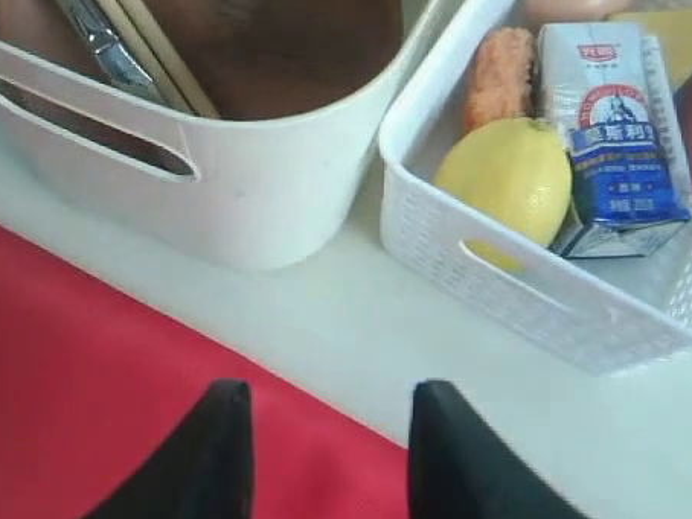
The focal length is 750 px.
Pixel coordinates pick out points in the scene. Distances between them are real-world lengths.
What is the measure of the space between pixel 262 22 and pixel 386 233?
105mm

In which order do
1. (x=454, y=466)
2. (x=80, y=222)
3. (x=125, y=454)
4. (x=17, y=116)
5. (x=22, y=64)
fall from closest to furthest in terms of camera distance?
(x=454, y=466) → (x=22, y=64) → (x=17, y=116) → (x=125, y=454) → (x=80, y=222)

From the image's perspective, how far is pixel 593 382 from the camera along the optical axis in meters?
0.330

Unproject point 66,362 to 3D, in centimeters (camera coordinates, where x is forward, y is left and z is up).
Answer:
(30.8, 11.4, -4.2)

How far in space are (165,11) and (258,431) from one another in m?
0.166

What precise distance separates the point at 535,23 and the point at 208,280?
0.664 ft

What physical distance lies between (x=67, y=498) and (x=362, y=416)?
0.119 meters

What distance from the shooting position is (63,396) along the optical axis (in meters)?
0.303

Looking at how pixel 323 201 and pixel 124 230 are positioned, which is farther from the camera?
pixel 124 230

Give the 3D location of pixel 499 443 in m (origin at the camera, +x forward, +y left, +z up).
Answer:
(0.097, -0.019, -0.023)

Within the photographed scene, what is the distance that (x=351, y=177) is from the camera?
0.916ft

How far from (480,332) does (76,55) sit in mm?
203

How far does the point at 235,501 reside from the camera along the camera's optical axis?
0.332ft

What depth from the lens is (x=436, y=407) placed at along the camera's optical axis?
0.347 feet

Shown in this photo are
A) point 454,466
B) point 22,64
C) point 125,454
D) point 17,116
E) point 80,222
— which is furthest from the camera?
point 80,222

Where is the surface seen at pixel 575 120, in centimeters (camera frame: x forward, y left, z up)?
(32.1, -9.8, 5.9)

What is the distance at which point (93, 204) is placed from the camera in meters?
0.332

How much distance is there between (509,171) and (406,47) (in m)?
0.093

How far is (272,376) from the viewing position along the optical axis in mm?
310

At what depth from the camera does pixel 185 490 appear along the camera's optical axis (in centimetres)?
8.4

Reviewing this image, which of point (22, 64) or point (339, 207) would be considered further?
point (339, 207)

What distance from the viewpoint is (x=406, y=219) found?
301mm

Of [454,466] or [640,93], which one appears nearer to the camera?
[454,466]
